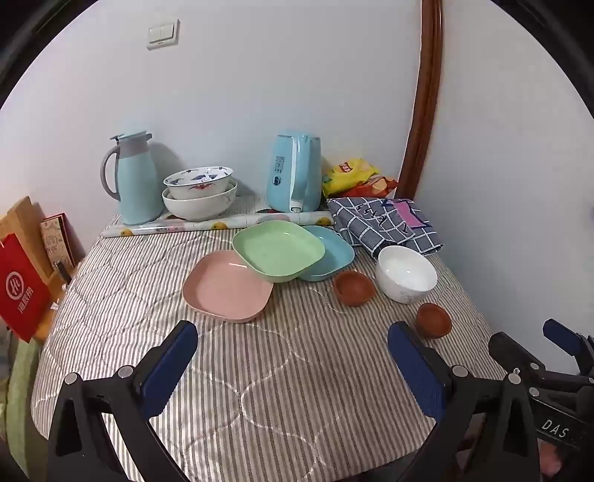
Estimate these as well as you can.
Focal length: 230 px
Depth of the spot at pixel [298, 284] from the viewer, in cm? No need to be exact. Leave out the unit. 40
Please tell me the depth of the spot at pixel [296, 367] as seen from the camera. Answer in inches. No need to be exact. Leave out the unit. 11
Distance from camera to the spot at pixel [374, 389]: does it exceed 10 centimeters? Yes
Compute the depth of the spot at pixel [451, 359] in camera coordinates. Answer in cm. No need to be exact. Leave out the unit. 29
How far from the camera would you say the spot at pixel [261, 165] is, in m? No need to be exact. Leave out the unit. 0.63
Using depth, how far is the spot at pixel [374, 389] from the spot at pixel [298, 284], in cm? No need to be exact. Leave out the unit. 22
